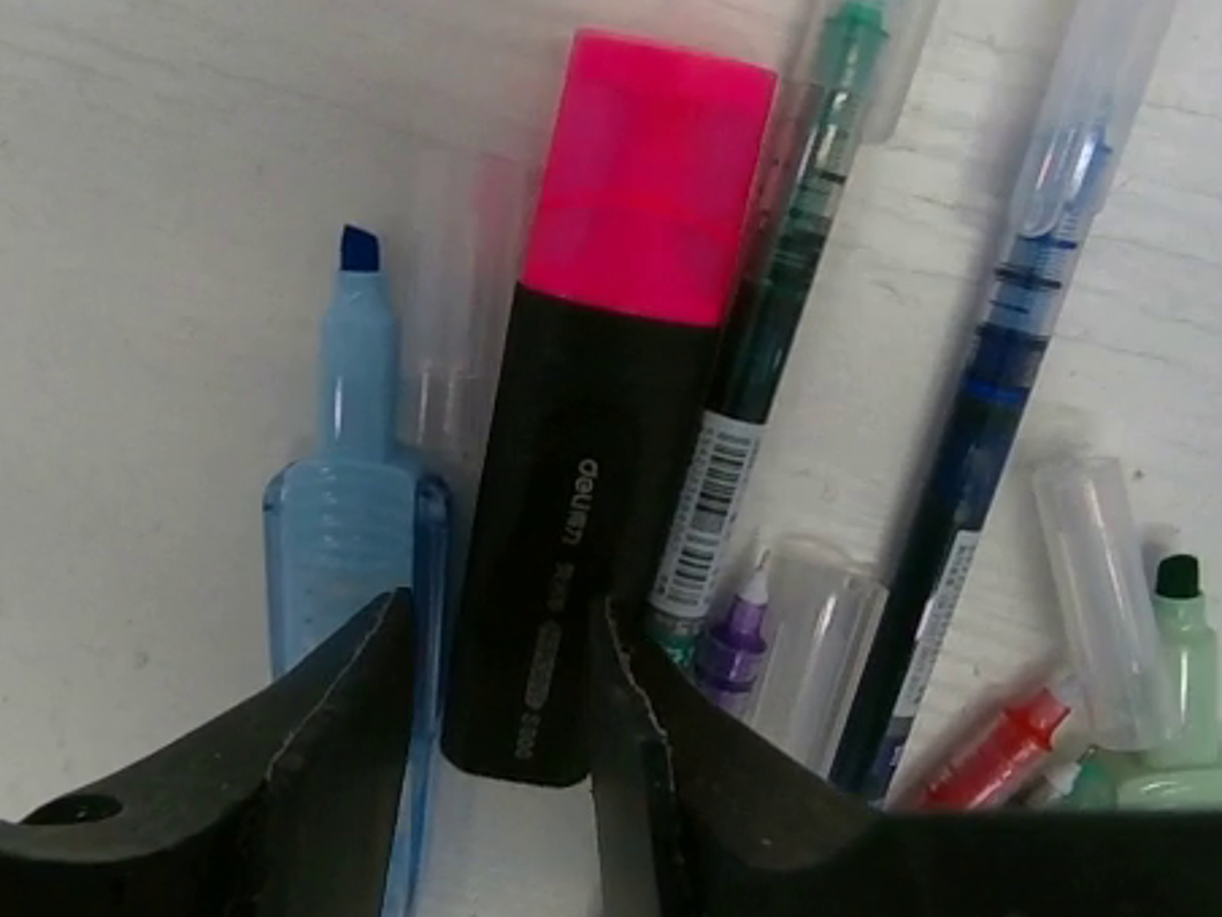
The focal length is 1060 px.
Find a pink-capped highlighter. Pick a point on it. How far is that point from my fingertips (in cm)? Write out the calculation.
Where the fingertips would meet: pixel (499, 623), depth ≈ 14.9 cm
Pink-capped highlighter: pixel (661, 125), depth ≈ 12.7 cm
Forward = object depth − fingertip depth = 12.7 − 14.9 = -2.2 cm
Right of the fingertips ≈ 2.0 cm
Down from the fingertips ≈ -6.2 cm
Distance = √(forward² + right² + down²) = √((-2.2)² + 2.0² + (-6.2)²) = 6.9 cm
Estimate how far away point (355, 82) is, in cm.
14.3
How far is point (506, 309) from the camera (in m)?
0.150
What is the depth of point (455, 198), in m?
0.146
